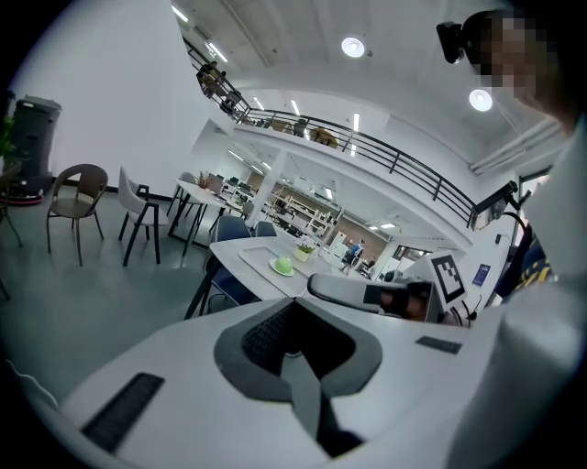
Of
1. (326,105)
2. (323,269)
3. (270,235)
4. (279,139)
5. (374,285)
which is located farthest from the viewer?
(326,105)

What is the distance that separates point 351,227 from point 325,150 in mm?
4295

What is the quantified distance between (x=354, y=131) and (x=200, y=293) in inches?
169.74

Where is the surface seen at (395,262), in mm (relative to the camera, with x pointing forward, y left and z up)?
(4896, -4260, -1277)

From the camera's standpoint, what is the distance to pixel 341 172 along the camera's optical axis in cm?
297.9

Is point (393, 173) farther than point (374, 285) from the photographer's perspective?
Yes

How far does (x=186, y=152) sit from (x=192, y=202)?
1334 millimetres

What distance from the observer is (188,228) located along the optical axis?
2021mm

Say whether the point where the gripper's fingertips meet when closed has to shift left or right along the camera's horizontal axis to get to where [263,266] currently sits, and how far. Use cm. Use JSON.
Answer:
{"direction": "left", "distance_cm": 16.1}

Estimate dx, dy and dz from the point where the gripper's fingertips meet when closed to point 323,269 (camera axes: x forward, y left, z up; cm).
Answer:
(107.2, -26.0, -28.4)

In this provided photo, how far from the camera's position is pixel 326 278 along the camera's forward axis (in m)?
0.141

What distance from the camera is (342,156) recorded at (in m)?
2.867

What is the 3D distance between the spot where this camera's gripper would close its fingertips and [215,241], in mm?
813

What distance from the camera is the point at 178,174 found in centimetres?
228.8

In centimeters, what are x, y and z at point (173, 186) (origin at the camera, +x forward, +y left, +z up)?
(234.4, 255.7, 97.8)

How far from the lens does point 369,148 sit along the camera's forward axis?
296.6cm

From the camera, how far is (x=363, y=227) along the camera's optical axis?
6.085 m

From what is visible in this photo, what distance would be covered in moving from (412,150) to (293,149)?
317.7cm

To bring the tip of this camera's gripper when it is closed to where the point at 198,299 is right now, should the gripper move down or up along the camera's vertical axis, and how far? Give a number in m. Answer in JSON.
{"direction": "down", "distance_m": 0.374}

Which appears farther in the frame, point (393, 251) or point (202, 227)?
point (393, 251)

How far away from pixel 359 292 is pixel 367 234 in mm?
6864

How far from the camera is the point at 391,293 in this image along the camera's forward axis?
0.115 m

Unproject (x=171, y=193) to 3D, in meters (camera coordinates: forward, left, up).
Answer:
(2.393, 2.643, 0.834)

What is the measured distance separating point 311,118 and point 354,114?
196.3 cm

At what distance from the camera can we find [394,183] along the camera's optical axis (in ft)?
8.310

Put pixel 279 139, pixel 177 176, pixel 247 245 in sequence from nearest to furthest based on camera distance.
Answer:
pixel 247 245
pixel 177 176
pixel 279 139

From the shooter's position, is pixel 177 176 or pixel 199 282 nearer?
pixel 199 282
